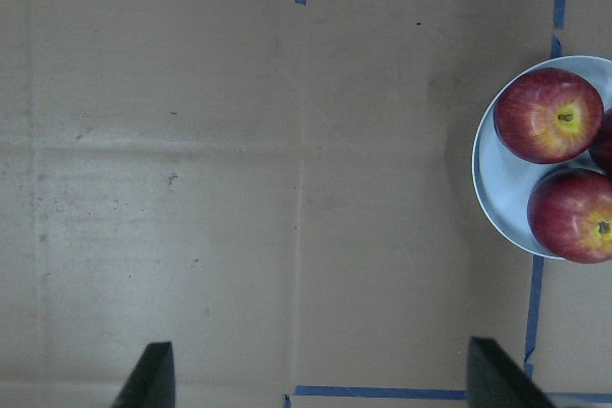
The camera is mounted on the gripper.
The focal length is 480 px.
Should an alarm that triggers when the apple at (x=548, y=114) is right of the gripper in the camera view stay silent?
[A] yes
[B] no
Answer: B
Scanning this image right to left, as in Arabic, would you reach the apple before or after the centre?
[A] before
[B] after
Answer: A
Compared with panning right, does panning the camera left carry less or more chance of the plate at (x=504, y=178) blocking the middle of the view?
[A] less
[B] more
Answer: A
